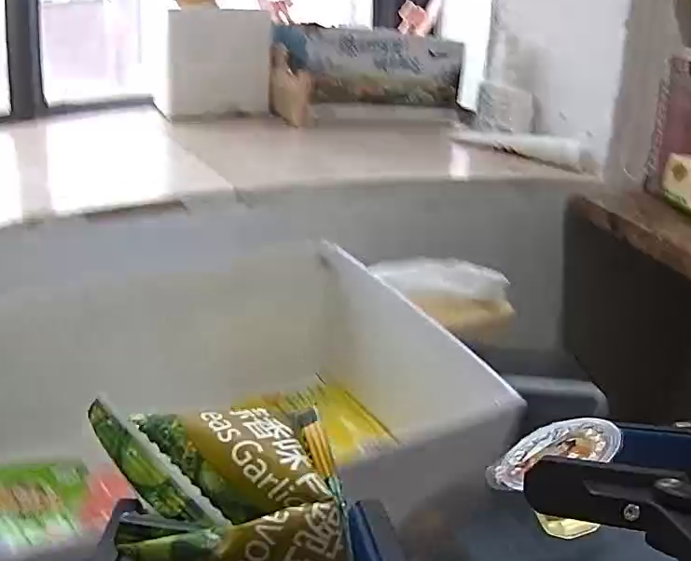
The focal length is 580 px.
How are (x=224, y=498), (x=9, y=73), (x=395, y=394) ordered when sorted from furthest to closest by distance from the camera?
(x=9, y=73) > (x=395, y=394) > (x=224, y=498)

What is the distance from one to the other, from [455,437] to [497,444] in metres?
0.04

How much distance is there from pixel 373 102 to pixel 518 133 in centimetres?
22.9

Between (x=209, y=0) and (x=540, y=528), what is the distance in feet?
2.67

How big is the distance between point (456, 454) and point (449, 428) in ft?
0.07

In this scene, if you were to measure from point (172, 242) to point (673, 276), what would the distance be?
94.8cm

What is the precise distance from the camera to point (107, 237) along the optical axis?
17.89 inches

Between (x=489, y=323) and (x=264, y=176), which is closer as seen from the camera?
(x=489, y=323)

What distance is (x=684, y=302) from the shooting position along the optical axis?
3.523ft

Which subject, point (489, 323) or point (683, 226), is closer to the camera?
point (489, 323)

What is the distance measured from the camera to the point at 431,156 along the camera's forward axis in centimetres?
72.0

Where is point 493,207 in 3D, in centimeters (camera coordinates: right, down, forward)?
(17.9, -9.0, 67.1)

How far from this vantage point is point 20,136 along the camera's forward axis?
0.71 m

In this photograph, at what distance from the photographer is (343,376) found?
1.422ft

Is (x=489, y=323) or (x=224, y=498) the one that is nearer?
(x=224, y=498)

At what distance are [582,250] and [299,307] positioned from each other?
537 millimetres

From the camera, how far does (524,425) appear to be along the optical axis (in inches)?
15.60

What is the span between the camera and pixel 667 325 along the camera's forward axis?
41.98 inches

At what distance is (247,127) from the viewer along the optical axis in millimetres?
780

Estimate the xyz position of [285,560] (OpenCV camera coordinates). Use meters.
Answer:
(-0.010, 0.050, 0.094)

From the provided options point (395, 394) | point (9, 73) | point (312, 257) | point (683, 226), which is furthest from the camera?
point (9, 73)

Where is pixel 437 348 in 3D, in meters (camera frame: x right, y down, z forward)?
(0.055, 0.039, 0.333)

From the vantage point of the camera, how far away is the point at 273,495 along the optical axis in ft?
0.34
